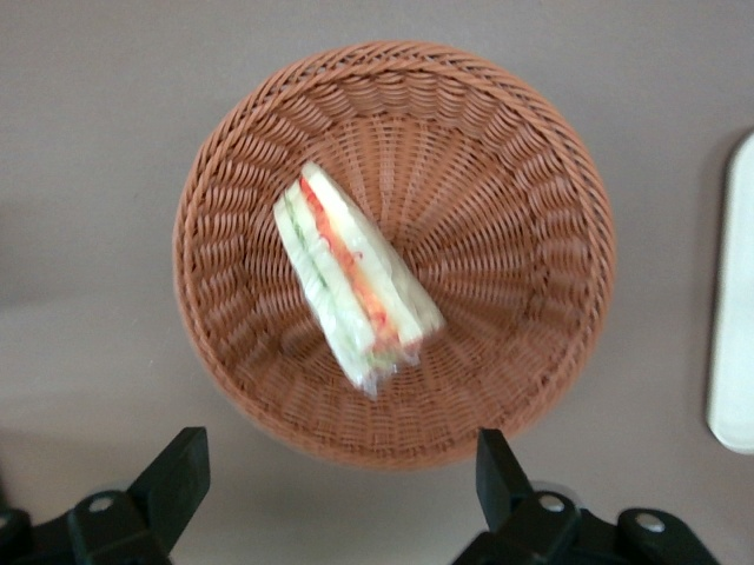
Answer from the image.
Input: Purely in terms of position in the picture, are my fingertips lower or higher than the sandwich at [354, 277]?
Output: Lower.
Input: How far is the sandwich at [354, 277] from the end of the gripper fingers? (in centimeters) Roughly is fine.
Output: 11cm.
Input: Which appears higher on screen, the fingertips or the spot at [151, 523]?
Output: The fingertips.
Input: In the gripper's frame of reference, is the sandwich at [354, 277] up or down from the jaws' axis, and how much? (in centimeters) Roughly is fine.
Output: 4cm up.
